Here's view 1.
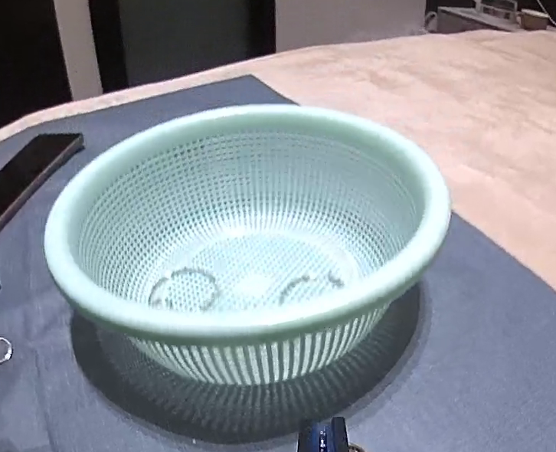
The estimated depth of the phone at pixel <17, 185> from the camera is 415 millimetres.
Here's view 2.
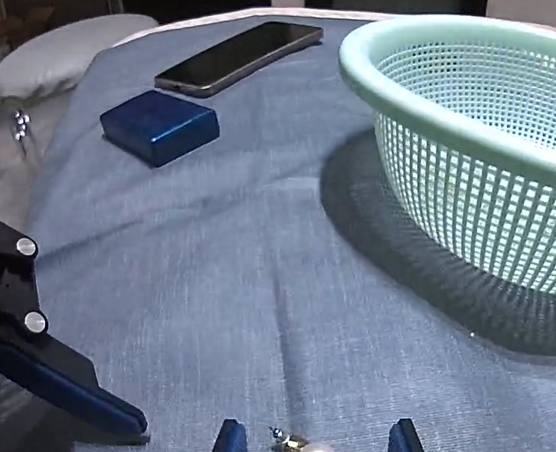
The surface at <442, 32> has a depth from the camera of 256 millimetres.
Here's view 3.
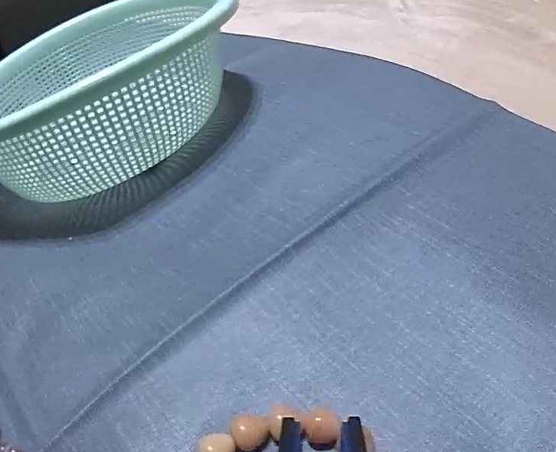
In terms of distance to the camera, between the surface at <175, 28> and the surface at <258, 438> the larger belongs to the surface at <175, 28>.
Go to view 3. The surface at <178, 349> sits 171 millimetres from the camera.
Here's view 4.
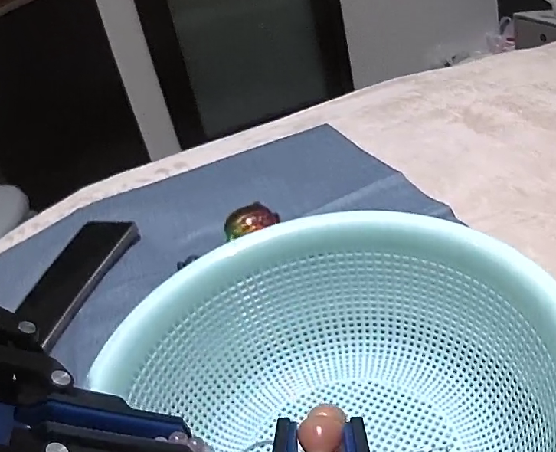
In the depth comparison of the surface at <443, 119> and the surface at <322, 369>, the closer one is the surface at <322, 369>.
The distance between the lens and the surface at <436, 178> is 407 millimetres.
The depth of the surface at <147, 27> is 1403 millimetres.
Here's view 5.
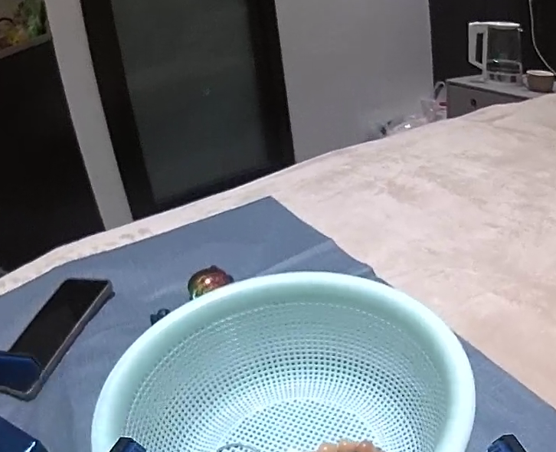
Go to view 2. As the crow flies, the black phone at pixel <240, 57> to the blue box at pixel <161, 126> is 156 millimetres.
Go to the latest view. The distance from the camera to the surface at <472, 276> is 418 millimetres.
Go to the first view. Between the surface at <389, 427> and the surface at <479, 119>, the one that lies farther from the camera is the surface at <479, 119>.
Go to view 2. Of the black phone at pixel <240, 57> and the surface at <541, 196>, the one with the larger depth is the black phone at pixel <240, 57>.
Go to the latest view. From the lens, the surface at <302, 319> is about 322 millimetres away.
